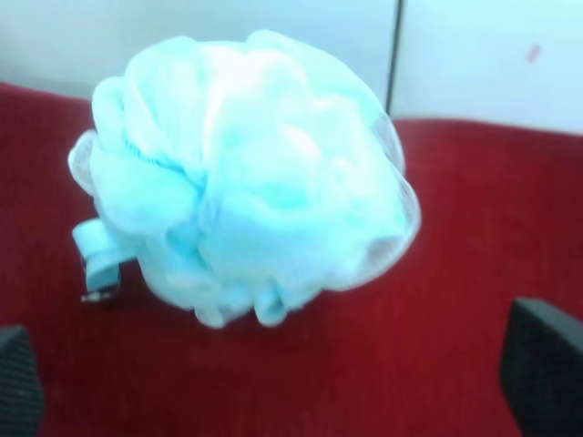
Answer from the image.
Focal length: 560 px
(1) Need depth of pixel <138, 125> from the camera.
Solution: 22.5 centimeters
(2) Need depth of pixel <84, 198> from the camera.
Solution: 33.5 centimeters
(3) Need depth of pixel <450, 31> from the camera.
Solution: 31.2 centimeters
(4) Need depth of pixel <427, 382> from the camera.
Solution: 26.5 centimeters
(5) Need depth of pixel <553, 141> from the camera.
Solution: 33.0 centimeters
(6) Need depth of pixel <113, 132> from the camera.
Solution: 22.9 centimeters
